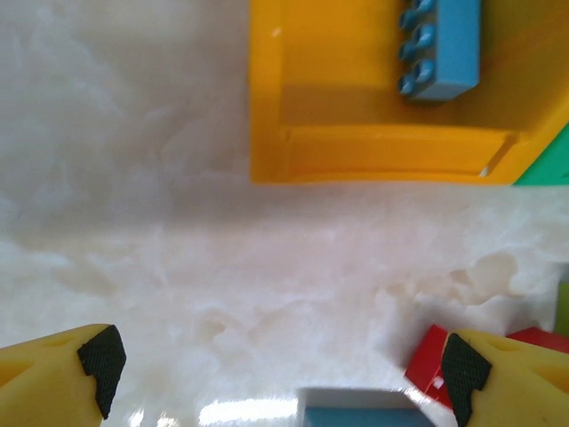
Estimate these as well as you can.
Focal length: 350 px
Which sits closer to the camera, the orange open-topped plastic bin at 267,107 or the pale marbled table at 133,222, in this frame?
In this photo, of the orange open-topped plastic bin at 267,107 and the pale marbled table at 133,222, the one closer to the camera is the orange open-topped plastic bin.
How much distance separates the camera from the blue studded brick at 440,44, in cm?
The blue studded brick at 440,44 is at a depth of 15.1cm.
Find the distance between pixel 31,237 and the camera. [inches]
Seen from the camera, pixel 31,237 lies at a depth of 6.4in.
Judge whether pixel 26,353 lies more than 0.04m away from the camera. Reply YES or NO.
YES
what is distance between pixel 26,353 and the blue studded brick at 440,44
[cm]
The vector from pixel 26,353 to the blue studded brick at 440,44 has a length of 18.0cm.
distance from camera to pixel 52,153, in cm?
In this image, the depth of pixel 52,153 is roughly 16.3cm.
